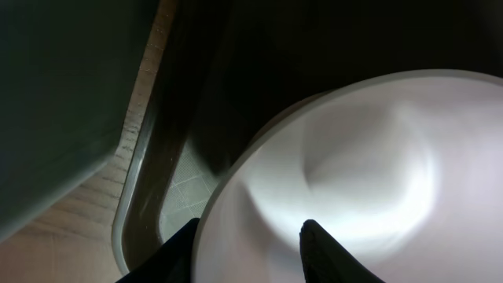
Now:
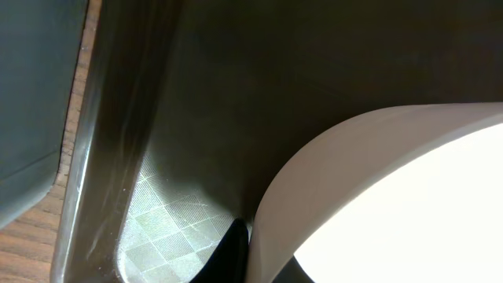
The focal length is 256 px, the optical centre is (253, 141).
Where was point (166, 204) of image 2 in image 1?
[201, 174]
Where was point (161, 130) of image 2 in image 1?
[203, 111]
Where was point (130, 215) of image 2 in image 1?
[173, 182]
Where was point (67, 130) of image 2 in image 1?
[129, 111]
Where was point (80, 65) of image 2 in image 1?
[144, 60]
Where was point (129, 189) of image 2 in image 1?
[174, 161]
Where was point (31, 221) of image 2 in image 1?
[93, 185]
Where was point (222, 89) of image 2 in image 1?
[252, 80]
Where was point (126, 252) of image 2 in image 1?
[166, 215]
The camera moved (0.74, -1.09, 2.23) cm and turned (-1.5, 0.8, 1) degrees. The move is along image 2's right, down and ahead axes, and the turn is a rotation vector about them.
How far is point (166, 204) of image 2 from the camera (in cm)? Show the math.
Match in image 1: (201, 174)
Lens distortion: small
Without the rotation = (201, 174) rotated by (1.5, -0.8, -1) degrees = (198, 168)
Parallax in y = 168 - 204 = -36 px
Pixels from centre = 168 - 141 = 27 px
Depth = (focal length * move down - pixels from centre * move ahead) / parallax = (256 * (-1.09) - 27 * 2.23) / (-36) = (-279.04 - 60.21) / (-36) = -339.25 / (-36) = 9.4 cm
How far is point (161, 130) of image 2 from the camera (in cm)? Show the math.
Match in image 1: (203, 111)
Lens distortion: small
Without the rotation = (203, 111) rotated by (1.5, -0.8, -1) degrees = (199, 105)
Parallax in x = 199 - 161 = 38 px
Pixels from centre = 199 - 253 = -54 px
Depth = (focal length * move right - pixels from centre * move ahead) / parallax = (256 * 0.74 - (-54) * 2.23) / 38 = (189.44 - (-120.42)) / 38 = 309.86 / 38 = 8.2 cm
